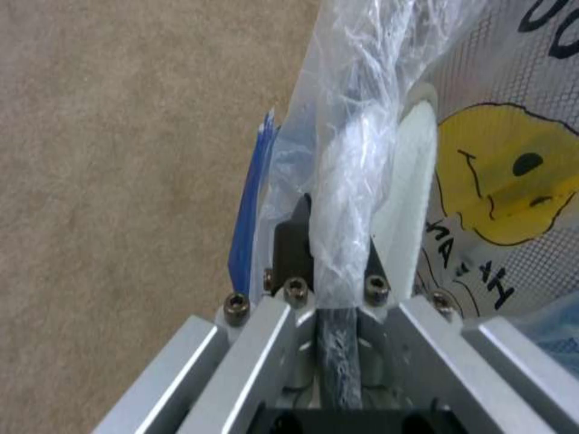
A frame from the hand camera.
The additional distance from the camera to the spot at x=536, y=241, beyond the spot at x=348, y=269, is ten centimetres.
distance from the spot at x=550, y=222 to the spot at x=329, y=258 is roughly eighteen centimetres
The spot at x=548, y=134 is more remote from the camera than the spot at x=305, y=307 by eight centimetres.
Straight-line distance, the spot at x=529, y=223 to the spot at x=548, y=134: five centimetres.
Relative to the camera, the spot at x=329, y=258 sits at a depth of ten centimetres.
